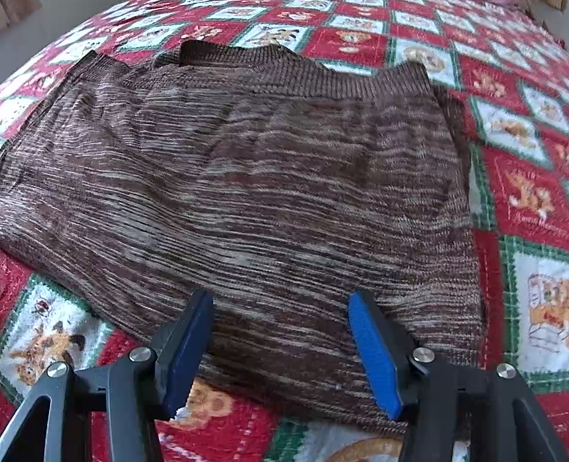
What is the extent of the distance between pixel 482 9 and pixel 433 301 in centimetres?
93.1

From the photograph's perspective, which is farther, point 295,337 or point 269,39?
point 269,39

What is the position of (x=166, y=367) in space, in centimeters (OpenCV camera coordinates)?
(-3.1, 3.7, 7.0)

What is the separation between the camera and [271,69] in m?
0.236

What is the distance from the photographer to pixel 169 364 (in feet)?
0.234

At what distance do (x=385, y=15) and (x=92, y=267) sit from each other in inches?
20.67

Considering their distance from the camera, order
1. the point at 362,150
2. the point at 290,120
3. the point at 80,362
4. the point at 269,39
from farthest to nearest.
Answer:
the point at 269,39
the point at 290,120
the point at 362,150
the point at 80,362

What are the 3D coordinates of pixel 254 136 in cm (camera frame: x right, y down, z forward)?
(-2.0, -6.2, 19.0)

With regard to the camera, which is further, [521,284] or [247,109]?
[247,109]

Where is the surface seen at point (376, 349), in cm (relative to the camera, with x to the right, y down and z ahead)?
(2.8, 3.6, 8.4)

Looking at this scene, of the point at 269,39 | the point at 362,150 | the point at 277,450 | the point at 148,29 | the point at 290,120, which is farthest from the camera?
the point at 148,29

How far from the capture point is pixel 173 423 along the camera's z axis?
0.328 feet

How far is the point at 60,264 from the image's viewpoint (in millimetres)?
141

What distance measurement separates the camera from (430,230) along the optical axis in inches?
5.39

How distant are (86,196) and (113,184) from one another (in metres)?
0.022

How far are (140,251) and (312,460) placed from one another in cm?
12.6

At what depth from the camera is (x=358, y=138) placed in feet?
0.597

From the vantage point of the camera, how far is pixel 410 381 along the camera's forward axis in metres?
0.068

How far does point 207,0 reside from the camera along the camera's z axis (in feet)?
1.630

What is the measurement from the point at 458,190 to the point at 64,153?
0.290 metres

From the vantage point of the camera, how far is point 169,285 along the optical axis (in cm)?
13.6

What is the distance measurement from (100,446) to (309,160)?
19.1 centimetres

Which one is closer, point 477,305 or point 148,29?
point 477,305
